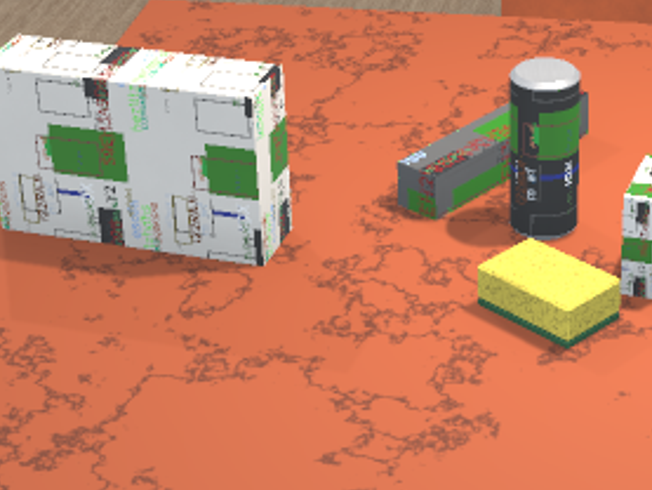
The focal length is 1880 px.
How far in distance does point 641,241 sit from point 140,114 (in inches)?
14.96

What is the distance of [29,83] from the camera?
1420mm

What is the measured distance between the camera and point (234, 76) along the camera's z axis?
4.563ft

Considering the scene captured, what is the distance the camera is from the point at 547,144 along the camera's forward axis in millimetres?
1397

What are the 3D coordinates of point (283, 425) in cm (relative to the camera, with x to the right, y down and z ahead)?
(-2.8, 11.8, 124.9)

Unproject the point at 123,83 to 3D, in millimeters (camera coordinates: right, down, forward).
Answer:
(-148, -119, 1390)

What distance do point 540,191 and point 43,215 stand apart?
386 mm

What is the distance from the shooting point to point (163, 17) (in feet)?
6.088

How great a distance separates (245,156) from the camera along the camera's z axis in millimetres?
1384

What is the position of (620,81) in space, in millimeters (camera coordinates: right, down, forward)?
(266, -148, 1685)

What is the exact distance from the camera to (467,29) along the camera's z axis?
180.1 centimetres

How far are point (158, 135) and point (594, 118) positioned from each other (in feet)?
1.376

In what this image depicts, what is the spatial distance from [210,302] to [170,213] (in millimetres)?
87

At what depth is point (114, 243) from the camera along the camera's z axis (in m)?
1.466

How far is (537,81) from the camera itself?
1.379 meters

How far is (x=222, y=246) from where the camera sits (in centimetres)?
143.1
